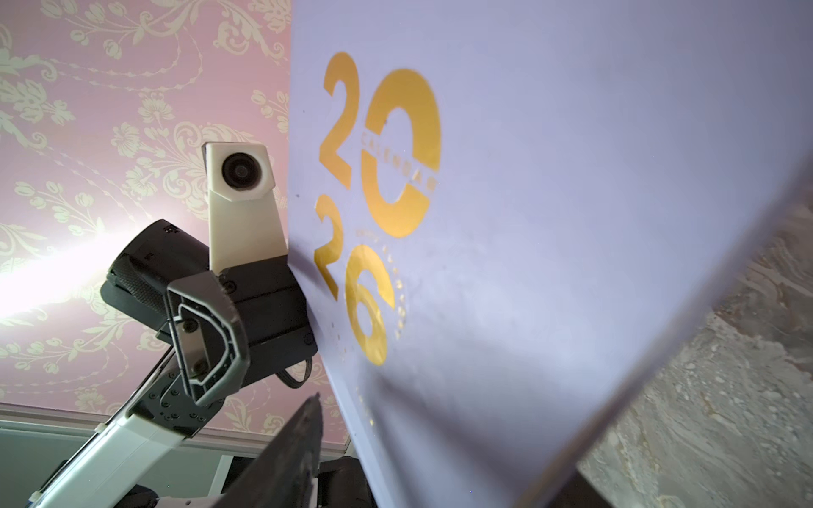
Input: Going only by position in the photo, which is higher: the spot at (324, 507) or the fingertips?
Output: the fingertips
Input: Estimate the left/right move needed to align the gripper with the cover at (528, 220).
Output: right 17 mm
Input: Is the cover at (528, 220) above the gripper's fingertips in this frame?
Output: yes
